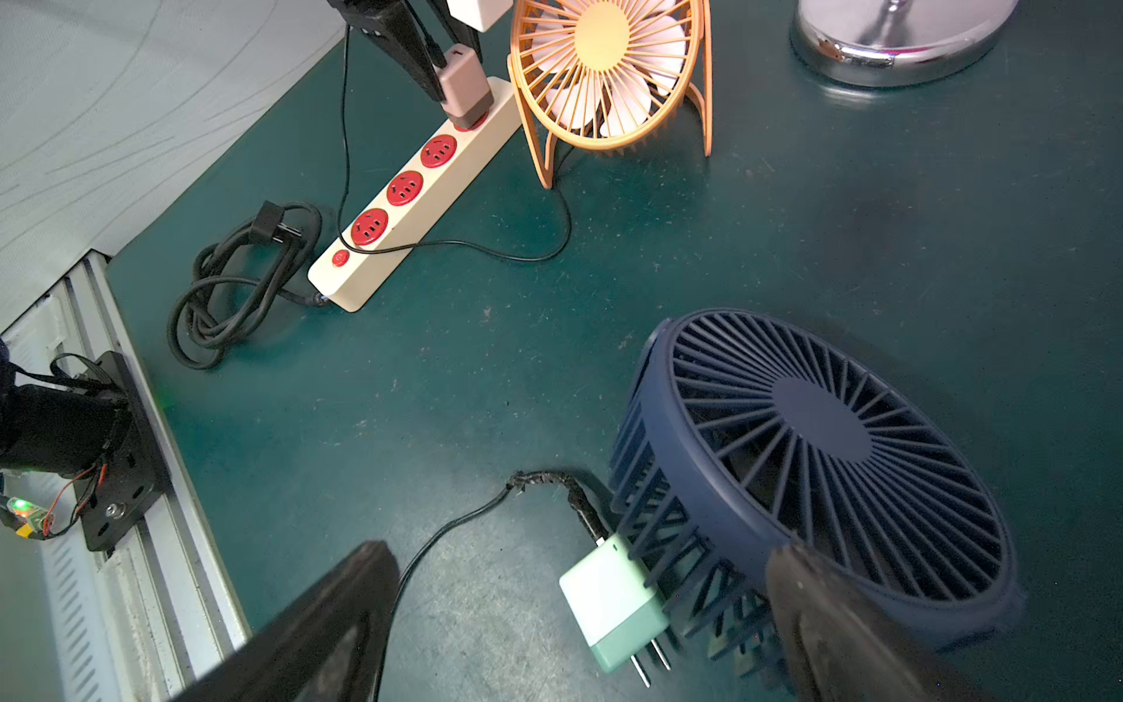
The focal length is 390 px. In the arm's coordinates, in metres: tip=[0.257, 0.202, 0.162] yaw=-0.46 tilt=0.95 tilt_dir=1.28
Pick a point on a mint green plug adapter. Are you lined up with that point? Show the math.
Mint green plug adapter: pixel (617, 608)
Going straight down, the gripper lands at: (631, 562)
Offset right in the image ≈ -0.009 m
Offset up in the image ≈ -0.019 m
Image right, in the arm's axes = (cos(yaw), sin(yaw)) = (cos(-0.46), sin(-0.46)) = (0.896, -0.444)
Image up, in the arm's axes = (-sin(yaw), cos(yaw)) = (0.444, 0.896)
Move = offset right × image right + offset up × image up = -0.009 × (0.896, -0.444) + (-0.019) × (0.444, 0.896) = (-0.017, -0.013) m
Goal = tip + move = (0.257, 0.202) + (-0.017, -0.013) = (0.240, 0.189) m
Distance to move = √((-0.017)² + (-0.013)²) = 0.021 m
Lined up (within 0.02 m)? 0.021 ≥ 0.02, so no
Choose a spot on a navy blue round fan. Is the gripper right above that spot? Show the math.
Navy blue round fan: pixel (774, 447)
Going straight down, the gripper lands at: (631, 562)
Offset right in the image ≈ 0.061 m
Offset up in the image ≈ 0.036 m
Image right, in the arm's axes = (cos(yaw), sin(yaw)) = (cos(-0.46), sin(-0.46)) = (0.896, -0.444)
Image up, in the arm's axes = (-sin(yaw), cos(yaw)) = (0.444, 0.896)
Move = offset right × image right + offset up × image up = 0.061 × (0.896, -0.444) + 0.036 × (0.444, 0.896) = (0.071, 0.005) m
Goal = tip + move = (0.257, 0.202) + (0.071, 0.005) = (0.328, 0.207) m
Distance to move = √(0.071² + 0.005²) = 0.071 m
Lined up (within 0.02 m)? 0.071 ≥ 0.02, so no
